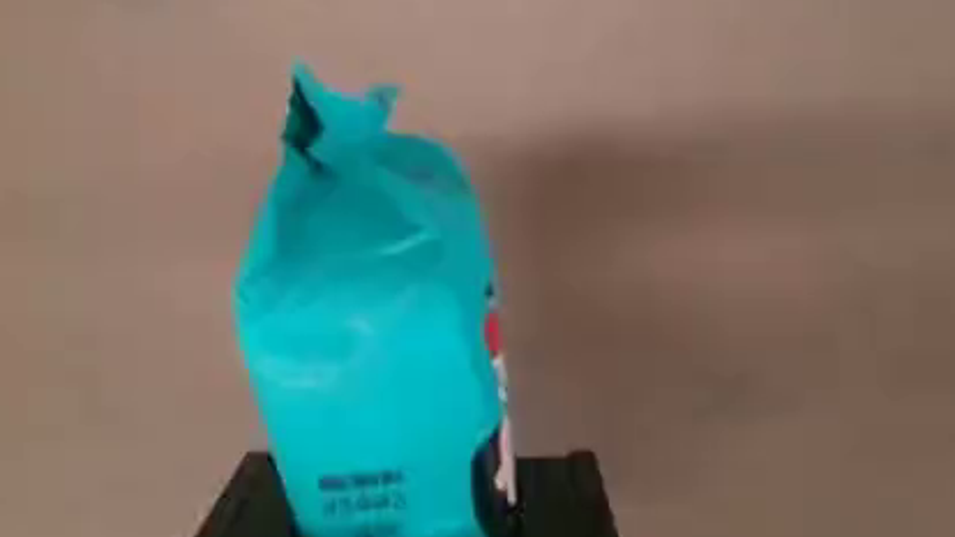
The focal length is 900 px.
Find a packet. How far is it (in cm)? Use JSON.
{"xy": [365, 289], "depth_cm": 10.2}
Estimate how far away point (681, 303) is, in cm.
27.9
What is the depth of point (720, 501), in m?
0.29
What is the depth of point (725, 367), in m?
0.28
